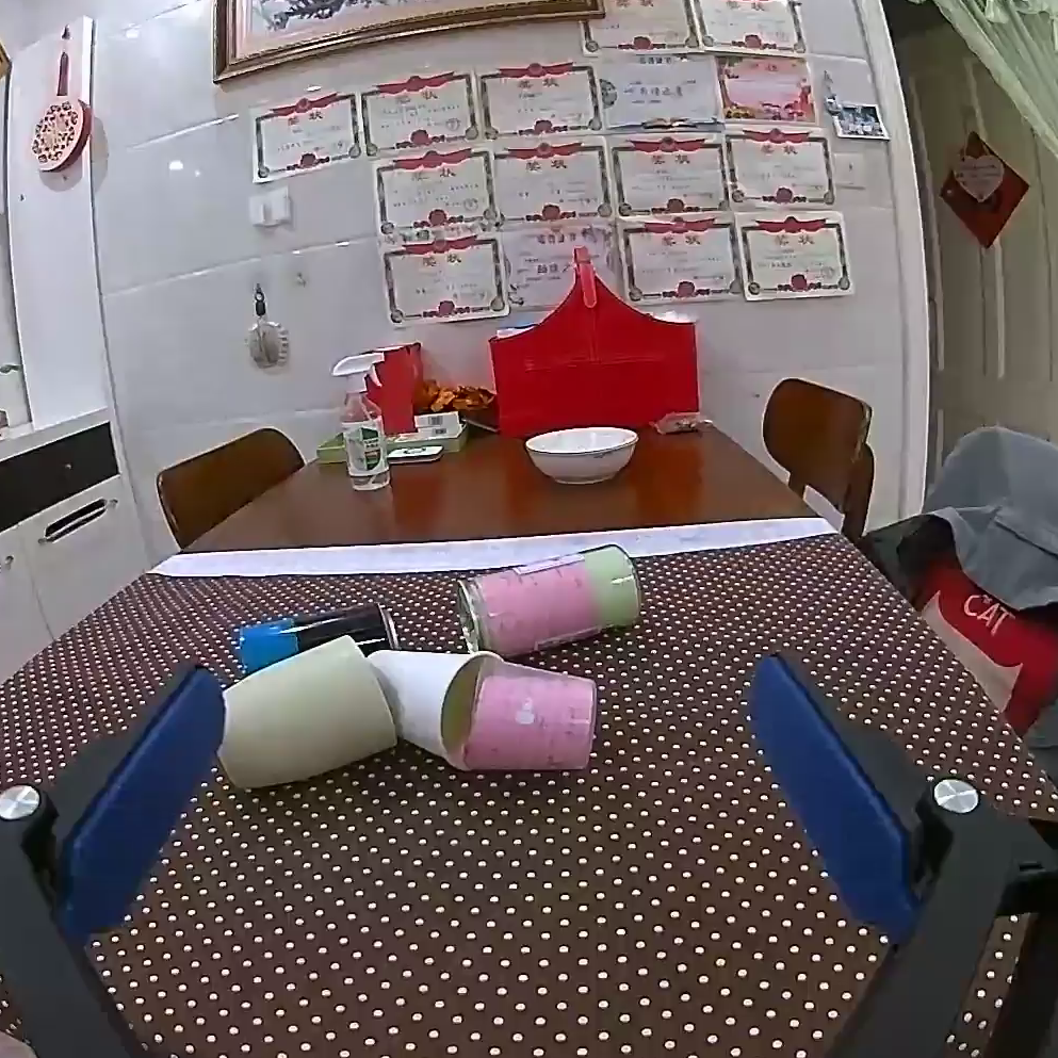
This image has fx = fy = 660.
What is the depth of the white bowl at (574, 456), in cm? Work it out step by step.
True size ≈ 15.0 cm
Edge pixels: (530, 455), (632, 455)
Size in the image = 632 - 530 = 102 px
Distance = focal length · true size / size in the image = 660 · 15.0 / 102 = 97.1 cm
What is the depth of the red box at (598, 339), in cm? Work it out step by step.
True size ≈ 41.4 cm
Edge pixels: (490, 347), (695, 332)
Size in the image = √((695 - 490)² + (347 - 332)²) = 206 px
Distance = focal length · true size / size in the image = 660 · 41.4 / 206 = 132.6 cm
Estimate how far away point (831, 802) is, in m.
0.078
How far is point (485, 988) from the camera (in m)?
0.221
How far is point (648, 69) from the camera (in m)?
1.275
